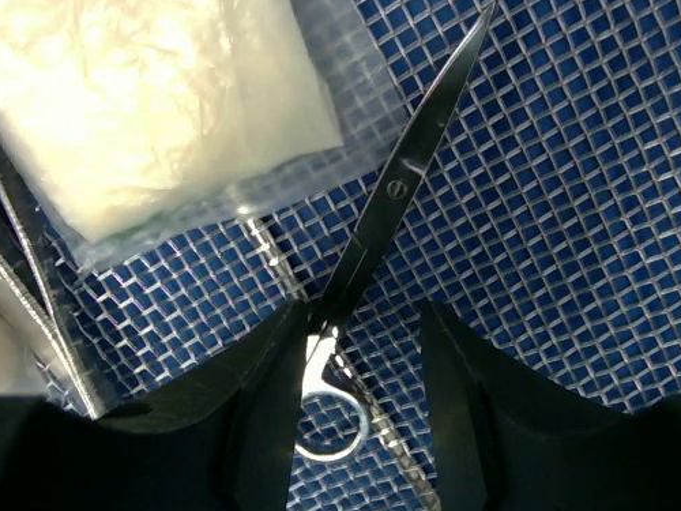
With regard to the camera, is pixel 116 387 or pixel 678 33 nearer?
pixel 678 33

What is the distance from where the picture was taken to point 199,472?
0.062 meters

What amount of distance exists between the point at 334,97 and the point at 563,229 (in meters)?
0.069

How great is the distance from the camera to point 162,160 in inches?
5.21

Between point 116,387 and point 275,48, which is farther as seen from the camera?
point 116,387

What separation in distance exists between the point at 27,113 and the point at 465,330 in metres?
0.110

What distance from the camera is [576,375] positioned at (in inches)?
6.02

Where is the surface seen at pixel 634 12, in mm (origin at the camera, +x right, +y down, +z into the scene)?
(69, -57, 120)

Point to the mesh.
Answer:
[614,156]

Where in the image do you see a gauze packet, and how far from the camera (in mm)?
(109, 60), 119 mm

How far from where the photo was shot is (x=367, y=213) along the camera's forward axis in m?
0.143

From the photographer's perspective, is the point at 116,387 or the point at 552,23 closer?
the point at 552,23

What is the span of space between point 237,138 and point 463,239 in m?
0.064

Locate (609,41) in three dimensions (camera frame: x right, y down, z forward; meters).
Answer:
(0.064, -0.051, 0.123)

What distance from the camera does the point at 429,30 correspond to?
127mm

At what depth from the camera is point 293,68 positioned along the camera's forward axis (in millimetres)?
127

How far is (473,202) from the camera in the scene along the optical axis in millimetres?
140

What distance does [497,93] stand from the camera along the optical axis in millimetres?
130

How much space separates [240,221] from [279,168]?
0.019 meters
